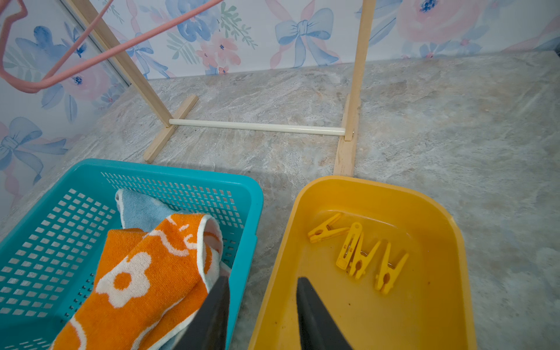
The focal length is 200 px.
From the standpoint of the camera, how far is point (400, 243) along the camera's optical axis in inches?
9.93

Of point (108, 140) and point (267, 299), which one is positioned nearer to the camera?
point (267, 299)

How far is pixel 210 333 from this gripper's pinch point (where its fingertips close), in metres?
0.042

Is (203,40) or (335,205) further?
(203,40)

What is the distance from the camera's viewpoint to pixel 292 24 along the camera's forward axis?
48.7cm

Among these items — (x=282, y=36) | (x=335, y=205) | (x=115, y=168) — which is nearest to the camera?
(x=335, y=205)

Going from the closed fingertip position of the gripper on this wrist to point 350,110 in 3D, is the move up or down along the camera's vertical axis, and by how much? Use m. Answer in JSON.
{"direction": "up", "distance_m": 0.145}

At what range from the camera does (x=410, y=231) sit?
0.250 meters

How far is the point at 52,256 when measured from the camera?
30.8 centimetres

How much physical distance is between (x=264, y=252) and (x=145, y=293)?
5.89 inches

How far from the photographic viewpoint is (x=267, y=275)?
26.9cm

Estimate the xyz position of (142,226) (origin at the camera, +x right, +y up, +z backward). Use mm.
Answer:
(-186, -72, -292)

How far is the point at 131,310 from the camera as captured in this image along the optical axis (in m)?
0.196

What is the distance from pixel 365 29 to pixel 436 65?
0.330 metres

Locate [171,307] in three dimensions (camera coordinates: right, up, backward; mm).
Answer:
(-106, -137, -217)

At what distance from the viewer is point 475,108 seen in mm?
343

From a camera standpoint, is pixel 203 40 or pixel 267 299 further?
pixel 203 40

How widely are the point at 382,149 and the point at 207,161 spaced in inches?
13.27

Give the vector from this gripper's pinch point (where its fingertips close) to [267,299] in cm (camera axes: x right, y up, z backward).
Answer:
(0.0, -6.7, -10.4)

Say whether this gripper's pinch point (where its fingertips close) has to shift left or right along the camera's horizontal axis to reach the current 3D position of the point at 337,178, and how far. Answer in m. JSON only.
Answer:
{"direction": "right", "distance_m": 0.090}

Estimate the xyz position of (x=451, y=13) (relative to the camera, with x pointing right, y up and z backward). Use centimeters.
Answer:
(37.0, 30.2, -39.5)

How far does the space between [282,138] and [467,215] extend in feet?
0.999

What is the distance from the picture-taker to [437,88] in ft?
1.262

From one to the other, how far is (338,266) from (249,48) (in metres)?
0.560

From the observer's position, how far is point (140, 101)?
644mm

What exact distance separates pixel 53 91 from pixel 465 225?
1017mm

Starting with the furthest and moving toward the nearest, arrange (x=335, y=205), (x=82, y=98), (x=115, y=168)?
(x=82, y=98) → (x=115, y=168) → (x=335, y=205)
